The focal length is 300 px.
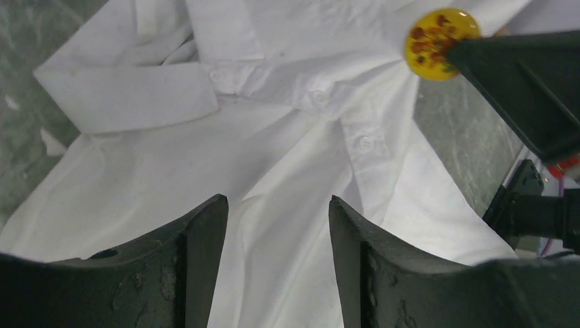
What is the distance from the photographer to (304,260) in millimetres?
272

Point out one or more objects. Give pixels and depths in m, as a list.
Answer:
- round yellow brooch (439, 35): 0.180 m

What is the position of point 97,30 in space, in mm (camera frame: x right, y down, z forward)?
(-151, -106, 229)

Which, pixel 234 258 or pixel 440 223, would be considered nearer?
pixel 234 258

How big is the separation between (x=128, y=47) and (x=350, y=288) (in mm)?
248

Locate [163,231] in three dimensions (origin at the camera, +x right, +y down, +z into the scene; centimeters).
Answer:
(-4.1, 2.1, 9.6)

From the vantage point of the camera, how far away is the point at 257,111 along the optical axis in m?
0.237

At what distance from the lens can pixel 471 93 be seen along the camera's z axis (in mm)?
446

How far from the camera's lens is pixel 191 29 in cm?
26.0

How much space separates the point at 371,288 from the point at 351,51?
228 millimetres

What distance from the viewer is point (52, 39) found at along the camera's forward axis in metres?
0.216

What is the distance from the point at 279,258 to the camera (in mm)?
263

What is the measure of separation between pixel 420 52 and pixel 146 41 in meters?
0.214

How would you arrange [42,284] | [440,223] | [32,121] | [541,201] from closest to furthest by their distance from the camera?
[42,284] < [32,121] < [440,223] < [541,201]

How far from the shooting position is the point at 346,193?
0.258m

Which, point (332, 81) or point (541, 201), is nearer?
point (332, 81)

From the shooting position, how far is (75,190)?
21.7 cm

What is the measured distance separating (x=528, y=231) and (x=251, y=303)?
43.1 centimetres
